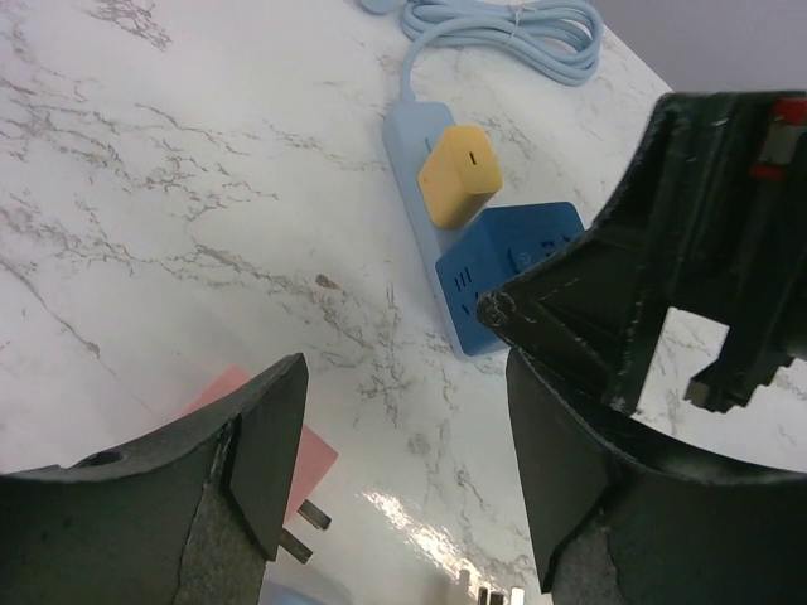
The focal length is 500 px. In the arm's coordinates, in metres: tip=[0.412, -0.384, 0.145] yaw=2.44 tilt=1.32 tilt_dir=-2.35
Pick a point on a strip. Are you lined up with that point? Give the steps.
Strip: at (414, 164)
Where the gripper would land if lowered vertically: (334, 436)
Error right in the picture: about 0.036 m
Error up in the picture: about 0.169 m
Picture right, in the arm's axes = (cos(yaw), sin(yaw)) = (cos(2.44), sin(2.44)) = (-0.764, 0.645)
Picture up, in the arm's axes = (-sin(yaw), cos(yaw)) = (-0.645, -0.764)
Move = error right * picture right + error up * picture up = 0.036 * (-0.764, 0.645) + 0.169 * (-0.645, -0.764) = (-0.137, -0.106) m
Goal = tip + move = (0.412, -0.384) + (-0.137, -0.106) = (0.275, -0.490) m
Distance to move = sqrt((-0.137)^2 + (-0.106)^2) = 0.173 m
Lined up (within 0.02 m)? 0.173 >= 0.02, so no
